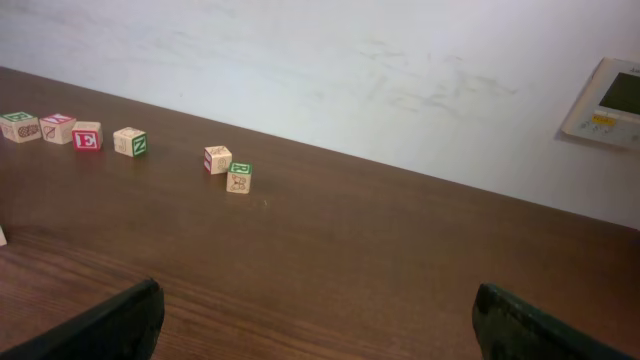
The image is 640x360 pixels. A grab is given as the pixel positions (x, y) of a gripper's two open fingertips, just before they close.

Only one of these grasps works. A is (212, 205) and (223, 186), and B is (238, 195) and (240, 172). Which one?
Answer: B

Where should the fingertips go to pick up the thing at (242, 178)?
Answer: [[221, 187], [255, 180]]

